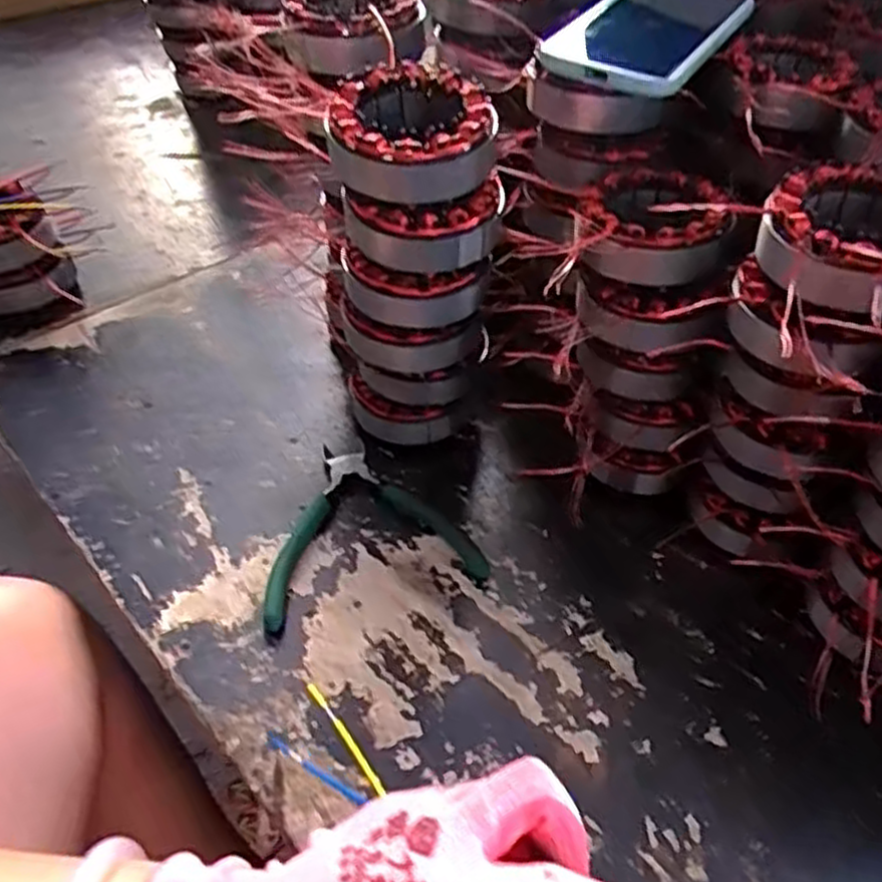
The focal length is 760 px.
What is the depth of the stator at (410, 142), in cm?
40.7
